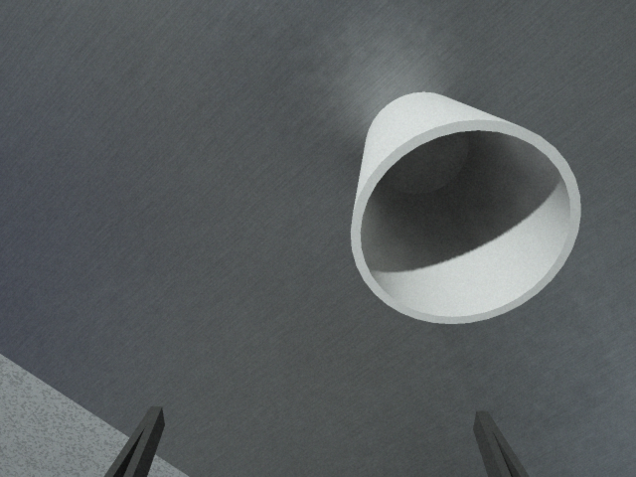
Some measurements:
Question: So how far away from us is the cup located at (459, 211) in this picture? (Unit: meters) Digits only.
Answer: 0.218

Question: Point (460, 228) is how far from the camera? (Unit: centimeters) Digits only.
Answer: 21.0

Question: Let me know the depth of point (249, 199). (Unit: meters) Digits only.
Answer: 0.246

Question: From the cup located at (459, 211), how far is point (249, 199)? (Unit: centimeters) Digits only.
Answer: 9.6

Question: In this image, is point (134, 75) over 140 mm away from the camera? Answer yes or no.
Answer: Yes

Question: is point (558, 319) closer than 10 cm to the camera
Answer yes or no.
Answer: No

